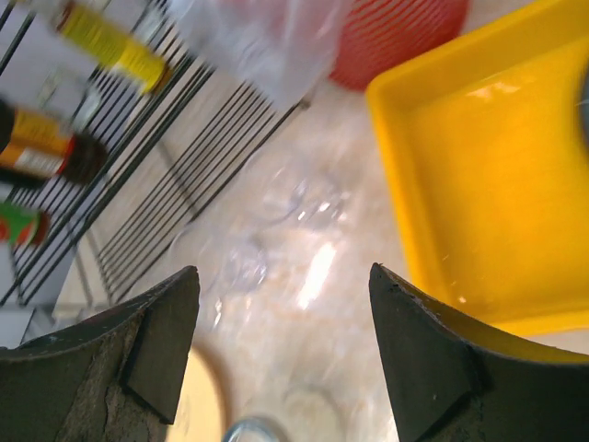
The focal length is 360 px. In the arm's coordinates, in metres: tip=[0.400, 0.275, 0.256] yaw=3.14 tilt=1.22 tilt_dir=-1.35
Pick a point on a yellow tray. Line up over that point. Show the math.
Yellow tray: pixel (477, 119)
Going straight down, the gripper lands at: (414, 305)
Gap right in the picture ≈ 0.079 m
Gap up in the picture ≈ 0.172 m
Picture right, in the arm's axes = (cos(yaw), sin(yaw)) = (cos(3.14), sin(3.14)) = (-1.000, 0.002)
Picture up, in the arm's axes = (-sin(yaw), cos(yaw)) = (-0.002, -1.000)
Move = gap right × picture right + gap up × picture up = 0.079 × (-1.000, 0.002) + 0.172 × (-0.002, -1.000) = (-0.079, -0.172) m
Target = tip + move = (0.400, 0.275) + (-0.079, -0.172) = (0.321, 0.103) m
Length of the move = √((-0.079)² + (-0.172)²) = 0.189 m
Lined up to begin with (within 0.02 m)? 0.189 ≥ 0.02, so no
